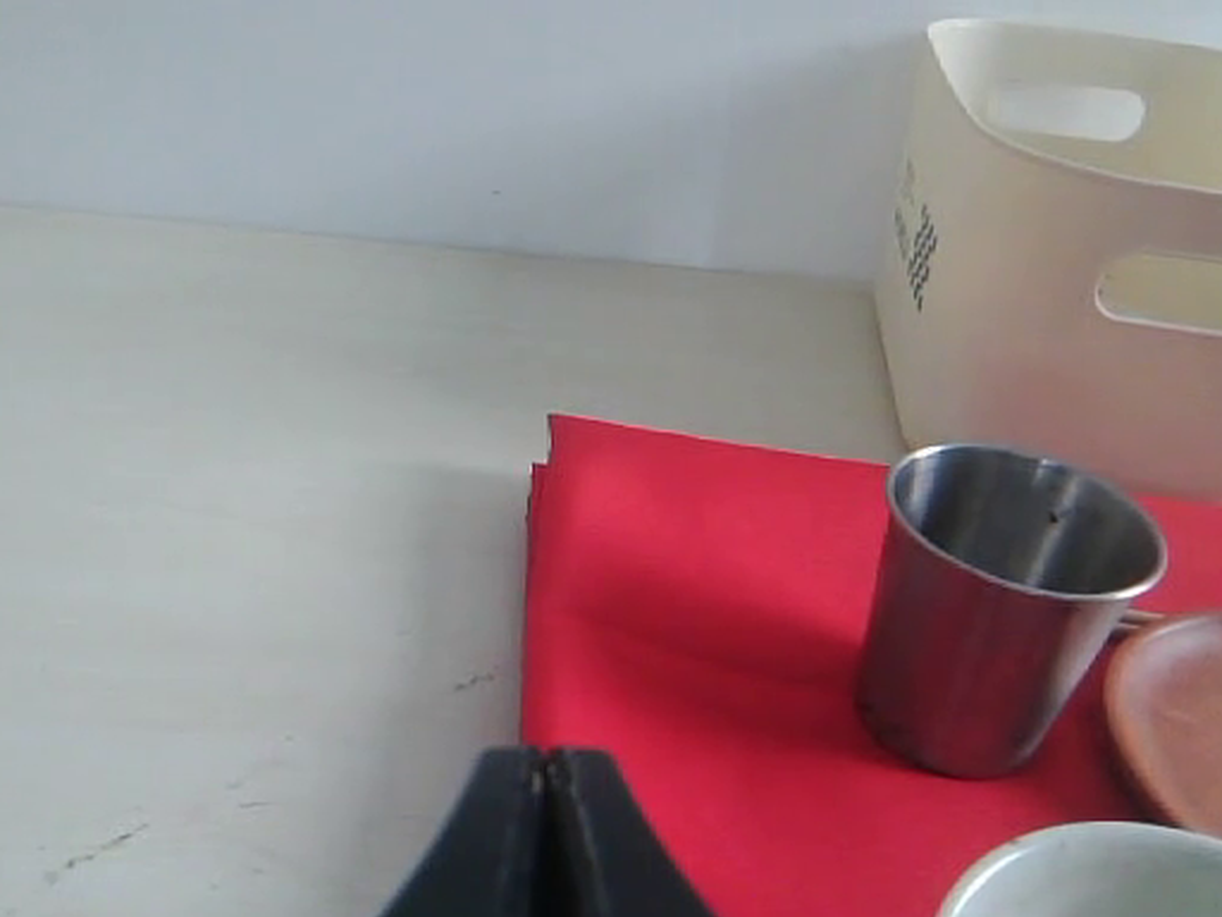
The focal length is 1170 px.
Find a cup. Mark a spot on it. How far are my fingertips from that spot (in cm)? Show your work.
Where the fingertips would meet: pixel (558, 833), depth ~ 12.0 cm
Cup: pixel (998, 607), depth ~ 31.6 cm
Forward = object depth - fingertip depth = 31.6 - 12.0 = 19.6 cm
Right of the fingertips ~ 12.1 cm
Down from the fingertips ~ -0.8 cm
Distance = sqrt(forward**2 + right**2 + down**2) = sqrt(19.6**2 + 12.1**2 + (-0.8)**2) = 23.0 cm
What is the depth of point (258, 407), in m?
0.513
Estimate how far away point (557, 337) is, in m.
0.593
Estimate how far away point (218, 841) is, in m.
0.326
